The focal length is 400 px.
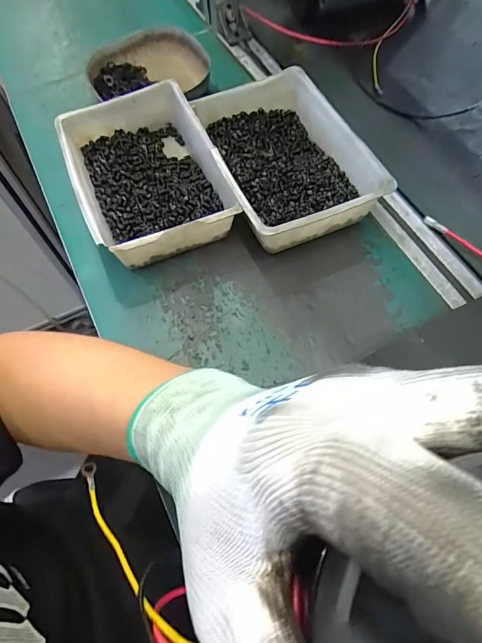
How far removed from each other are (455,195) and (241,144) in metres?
0.235

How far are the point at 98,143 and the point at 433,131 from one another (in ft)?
1.264

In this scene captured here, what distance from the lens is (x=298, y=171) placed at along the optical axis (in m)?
0.422

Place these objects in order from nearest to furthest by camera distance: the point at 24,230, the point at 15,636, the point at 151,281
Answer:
the point at 15,636 → the point at 151,281 → the point at 24,230

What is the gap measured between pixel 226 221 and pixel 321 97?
18.0 cm

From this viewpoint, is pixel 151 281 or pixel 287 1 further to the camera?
pixel 287 1

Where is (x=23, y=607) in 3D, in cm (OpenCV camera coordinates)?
(-12.3, 16.2, 22.6)

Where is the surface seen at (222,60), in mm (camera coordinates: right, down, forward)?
(-26, -362, 552)

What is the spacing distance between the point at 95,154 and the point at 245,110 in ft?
0.563

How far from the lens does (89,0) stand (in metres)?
0.656

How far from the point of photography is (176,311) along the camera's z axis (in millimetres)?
377

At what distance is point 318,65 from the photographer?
0.517 metres

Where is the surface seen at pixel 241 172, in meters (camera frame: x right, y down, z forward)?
(0.001, -0.153, 0.409)

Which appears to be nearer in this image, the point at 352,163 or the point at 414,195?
the point at 352,163

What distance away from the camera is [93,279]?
40.4cm

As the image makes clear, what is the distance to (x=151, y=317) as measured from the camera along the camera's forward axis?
1.250 feet

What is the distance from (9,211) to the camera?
0.741 meters

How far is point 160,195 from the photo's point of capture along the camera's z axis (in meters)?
0.412

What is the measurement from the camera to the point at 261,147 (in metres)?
0.434

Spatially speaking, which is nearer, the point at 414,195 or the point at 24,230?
the point at 414,195

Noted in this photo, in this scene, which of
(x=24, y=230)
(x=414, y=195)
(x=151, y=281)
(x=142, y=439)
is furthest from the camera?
(x=24, y=230)

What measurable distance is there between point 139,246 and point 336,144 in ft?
0.768

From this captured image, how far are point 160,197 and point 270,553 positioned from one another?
373 mm
